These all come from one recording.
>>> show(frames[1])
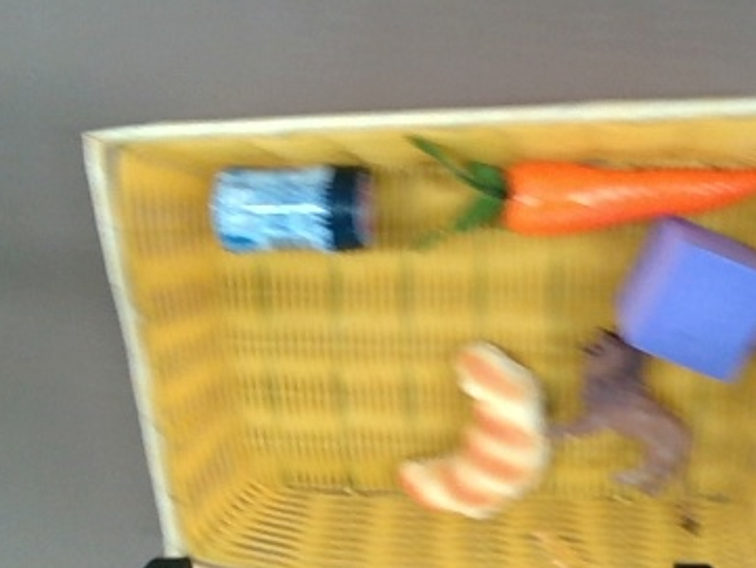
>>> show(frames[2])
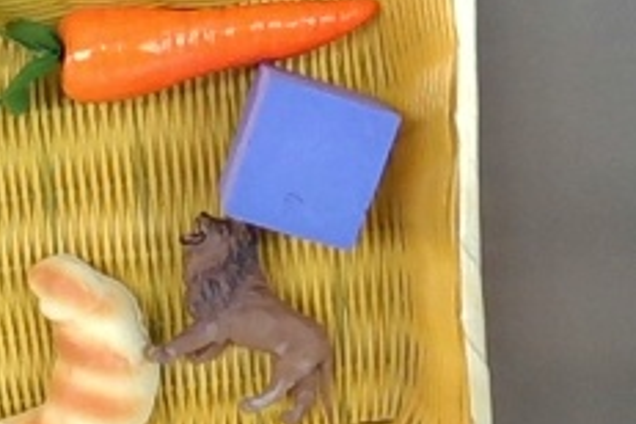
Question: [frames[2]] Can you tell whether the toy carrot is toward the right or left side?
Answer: left

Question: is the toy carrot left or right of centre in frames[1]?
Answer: right

